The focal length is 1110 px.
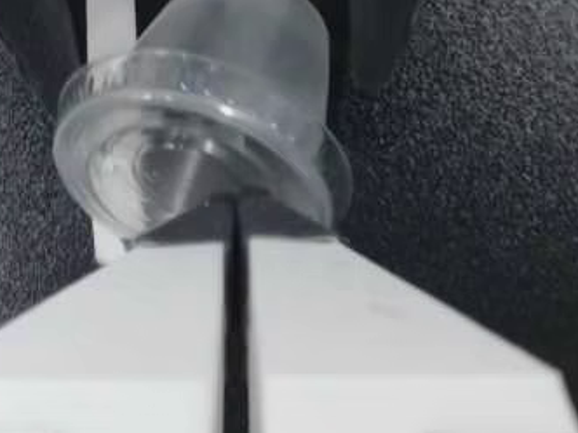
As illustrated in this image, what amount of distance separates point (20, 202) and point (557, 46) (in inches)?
3.85

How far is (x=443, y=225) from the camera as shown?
0.623ft

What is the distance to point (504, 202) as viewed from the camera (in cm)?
19.1

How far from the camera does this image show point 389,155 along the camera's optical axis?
0.192 metres

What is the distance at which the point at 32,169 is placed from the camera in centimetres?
18.9

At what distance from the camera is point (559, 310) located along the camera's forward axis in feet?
0.616

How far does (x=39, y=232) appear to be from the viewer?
18.7 centimetres

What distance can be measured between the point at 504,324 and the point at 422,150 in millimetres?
33

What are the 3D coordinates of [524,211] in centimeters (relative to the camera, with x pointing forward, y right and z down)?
(19.1, 4.0, -0.1)

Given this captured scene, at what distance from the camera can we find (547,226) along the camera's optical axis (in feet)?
0.625

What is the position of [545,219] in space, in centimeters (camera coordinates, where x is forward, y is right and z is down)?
(19.1, 4.3, 0.1)

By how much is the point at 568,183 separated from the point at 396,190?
0.096 ft

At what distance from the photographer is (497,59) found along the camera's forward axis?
197 mm

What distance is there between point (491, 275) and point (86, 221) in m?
0.069

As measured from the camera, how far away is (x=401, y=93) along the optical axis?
0.640 feet

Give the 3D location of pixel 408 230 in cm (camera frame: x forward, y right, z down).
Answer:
(19.0, 2.0, 0.2)
